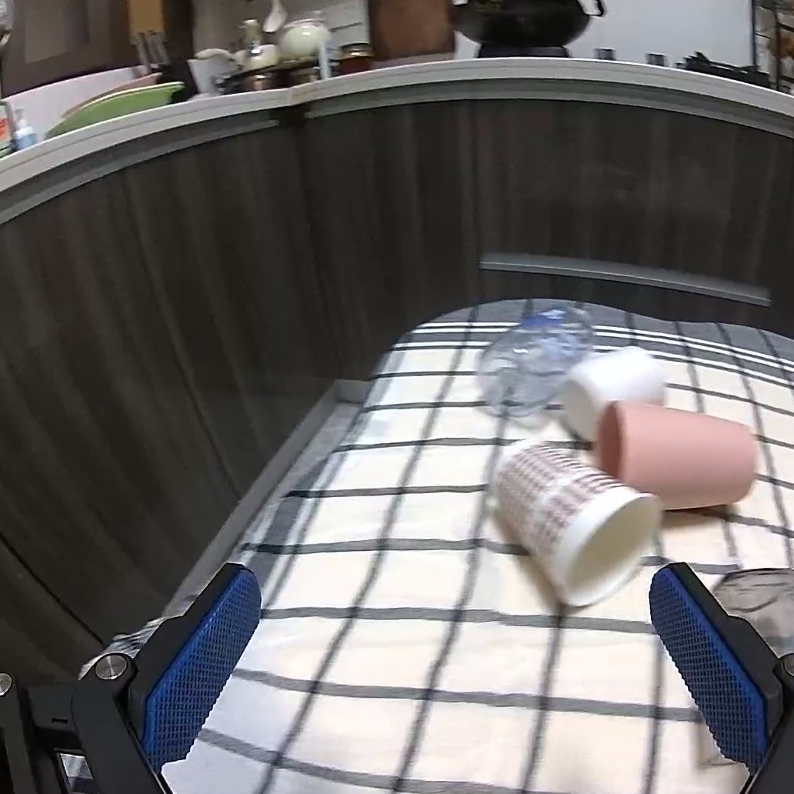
To reach the white cup at <628, 374>, which way would the black-and-white checked cloth at <419, 735> need to slide across the image, right or left?
Right
In the picture, would the black-and-white checked cloth at <419, 735> be moved right or left to get to the pink cup at <697, 461>?
Right
Which is it in the photo: is the patterned paper cup at <585, 527> to the left or to the right of the black-and-white checked cloth at <419, 735>?
Right
Is the white cup at <628, 374> at a smaller or larger distance from the camera than the black-and-white checked cloth at <419, 735>? Say closer or farther.
Farther
The white cup at <628, 374> is staying where it is; to get the patterned paper cup at <585, 527> there, must it go farther from the camera or closer to it?
Farther
For grasp planning: is the width of the patterned paper cup at <585, 527> more than 3 centimetres?
Yes
On screen, relative to the pink cup at <697, 461>, is the black-and-white checked cloth at <419, 735> up or down?
Down
Relative to the photo, should the black-and-white checked cloth at <419, 735> be pushed down or up so it arrives at the patterned paper cup at <585, 527>?
Up
